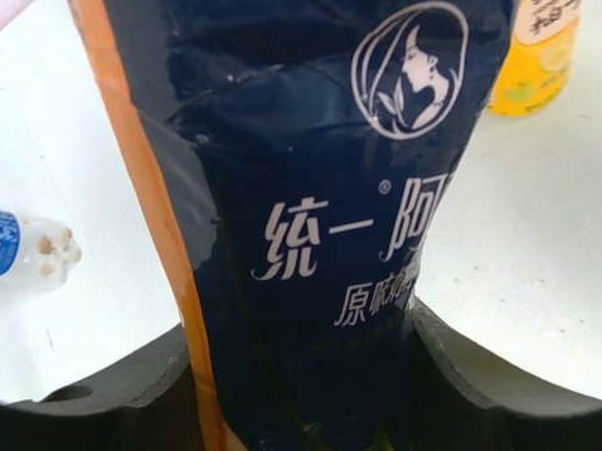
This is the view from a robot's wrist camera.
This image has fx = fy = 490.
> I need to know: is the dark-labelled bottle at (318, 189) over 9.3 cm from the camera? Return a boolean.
False
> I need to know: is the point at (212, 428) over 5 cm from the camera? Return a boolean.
True
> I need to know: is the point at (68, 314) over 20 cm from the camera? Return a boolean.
True
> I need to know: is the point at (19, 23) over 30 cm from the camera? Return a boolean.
True
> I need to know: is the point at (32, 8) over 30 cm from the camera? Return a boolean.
True
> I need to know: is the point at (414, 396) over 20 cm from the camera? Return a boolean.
False
